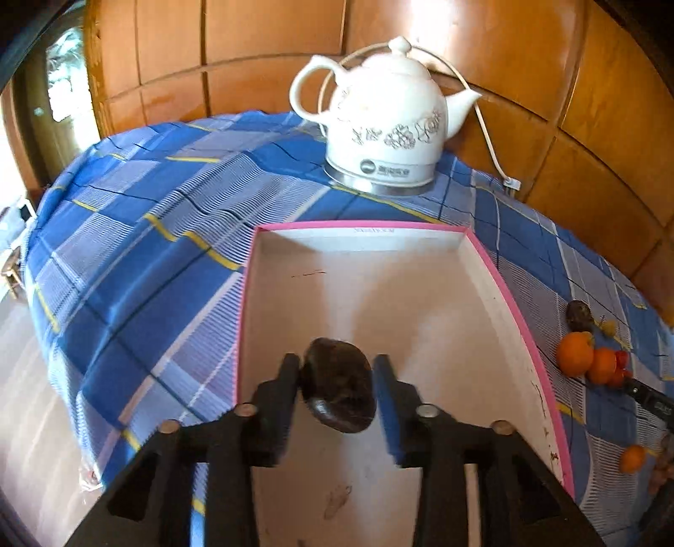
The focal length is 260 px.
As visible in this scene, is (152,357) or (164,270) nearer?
(152,357)

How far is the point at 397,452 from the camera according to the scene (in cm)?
6.5

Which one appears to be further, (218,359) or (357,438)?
(218,359)

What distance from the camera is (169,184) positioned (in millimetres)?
291

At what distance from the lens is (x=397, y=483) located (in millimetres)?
111

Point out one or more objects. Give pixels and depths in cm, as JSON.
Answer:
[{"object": "white kettle", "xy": [386, 122], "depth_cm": 22.1}, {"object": "blue checked cloth", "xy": [139, 253], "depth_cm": 19.3}, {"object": "pink-edged box", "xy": [494, 275], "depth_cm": 18.0}, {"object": "dark fruit", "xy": [339, 385], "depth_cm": 10.4}]

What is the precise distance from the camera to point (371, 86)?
20.5 cm

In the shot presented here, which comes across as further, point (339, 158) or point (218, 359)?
point (339, 158)

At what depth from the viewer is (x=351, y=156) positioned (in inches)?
10.42

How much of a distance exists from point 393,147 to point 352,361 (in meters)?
0.231

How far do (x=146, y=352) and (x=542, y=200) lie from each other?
59.8 centimetres

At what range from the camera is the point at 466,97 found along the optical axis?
0.217 m

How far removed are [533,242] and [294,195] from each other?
31.5 centimetres

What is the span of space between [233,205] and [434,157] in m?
0.237

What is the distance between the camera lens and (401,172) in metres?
0.265

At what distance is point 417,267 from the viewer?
0.210 meters

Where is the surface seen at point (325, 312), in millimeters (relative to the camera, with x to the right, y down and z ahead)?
(-6, 13, 178)

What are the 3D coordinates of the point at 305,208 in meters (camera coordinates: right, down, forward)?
(-0.030, -0.088, 0.257)
